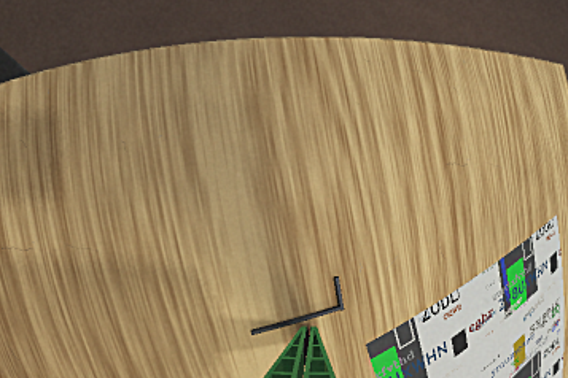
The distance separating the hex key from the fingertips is 0.009 meters.
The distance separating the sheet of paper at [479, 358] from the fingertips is 0.143 meters.
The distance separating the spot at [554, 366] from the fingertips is 0.288 meters.
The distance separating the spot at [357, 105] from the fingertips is 0.122 meters.
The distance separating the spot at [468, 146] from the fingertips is 0.152 meters.
